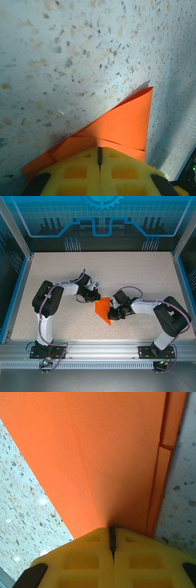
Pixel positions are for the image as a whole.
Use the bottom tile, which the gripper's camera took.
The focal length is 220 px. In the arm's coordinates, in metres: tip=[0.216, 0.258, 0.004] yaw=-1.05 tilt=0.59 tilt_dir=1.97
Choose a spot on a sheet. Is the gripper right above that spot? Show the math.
Sheet: at (83, 408)
Where the gripper would land: (116, 537)
Error right in the image ≈ -0.011 m
Error up in the image ≈ 0.056 m
Image right, in the arm's axes = (cos(yaw), sin(yaw)) = (cos(-1.05), sin(-1.05)) = (0.498, -0.867)
Image up, in the arm's axes = (-sin(yaw), cos(yaw)) = (0.867, 0.498)
Move = error right × image right + error up × image up = -0.011 × (0.498, -0.867) + 0.056 × (0.867, 0.498) = (0.043, 0.037) m
Target = tip + move = (0.216, 0.258) + (0.043, 0.037) = (0.259, 0.295) m
Length of the move = √(0.043² + 0.037²) = 0.057 m
Lined up (within 0.02 m)? 0.057 ≥ 0.02, so no
